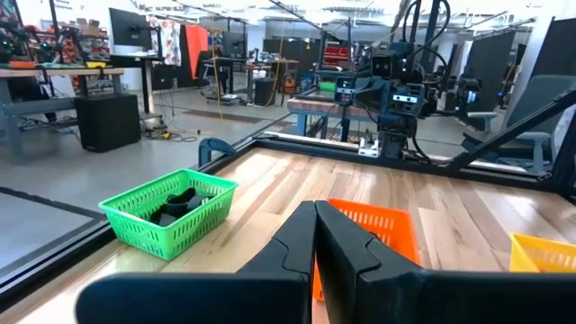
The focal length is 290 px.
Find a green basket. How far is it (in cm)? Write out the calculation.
Position in the image: (181, 235)
Edges: (119, 237), (234, 189)
Apparent size = √((234 − 119)² + (237 − 189)²) = 125 px
Physical size ≈ 16.1 cm
Distance from the camera = focal length × physical size ÷ apparent size = 290 × 16.1 ÷ 125 = 37.4 cm
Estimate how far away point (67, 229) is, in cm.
186.6
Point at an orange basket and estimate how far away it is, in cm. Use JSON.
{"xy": [384, 221], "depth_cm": 39.8}
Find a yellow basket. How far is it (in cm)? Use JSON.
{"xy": [541, 256], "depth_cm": 34.8}
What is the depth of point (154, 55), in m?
4.10
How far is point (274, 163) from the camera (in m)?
0.71
